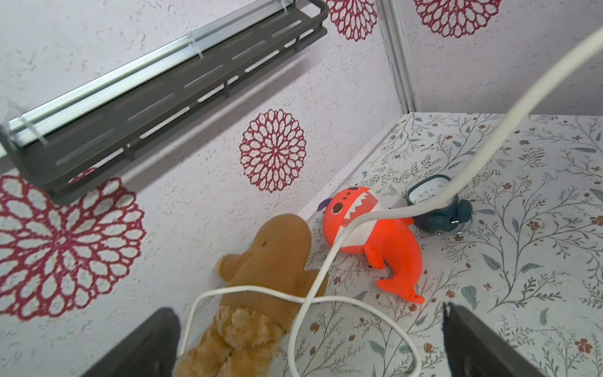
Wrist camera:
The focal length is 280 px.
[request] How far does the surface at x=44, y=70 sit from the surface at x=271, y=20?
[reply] ~327 millimeters.
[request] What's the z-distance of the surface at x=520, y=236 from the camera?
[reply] ~416 millimeters.
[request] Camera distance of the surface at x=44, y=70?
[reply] ~366 millimeters.
